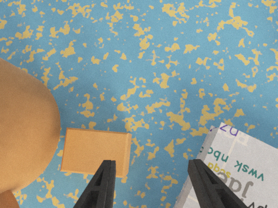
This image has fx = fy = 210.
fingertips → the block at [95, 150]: 4 cm
